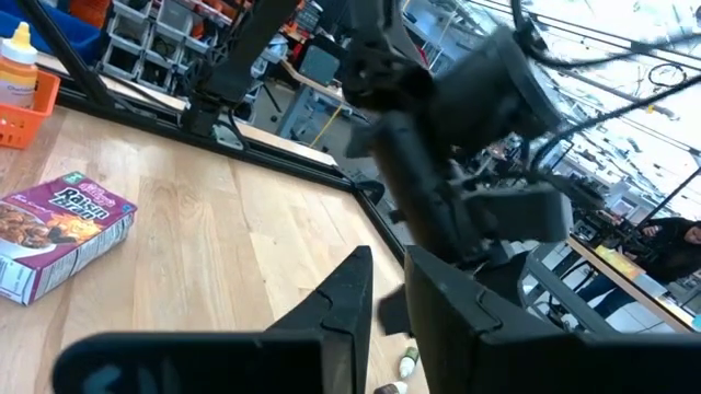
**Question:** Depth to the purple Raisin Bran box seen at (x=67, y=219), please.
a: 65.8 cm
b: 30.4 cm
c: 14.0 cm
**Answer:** b: 30.4 cm

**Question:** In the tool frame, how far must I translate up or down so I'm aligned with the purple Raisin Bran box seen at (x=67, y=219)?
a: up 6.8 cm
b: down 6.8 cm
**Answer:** b: down 6.8 cm

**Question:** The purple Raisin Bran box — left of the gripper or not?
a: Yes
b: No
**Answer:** a: Yes

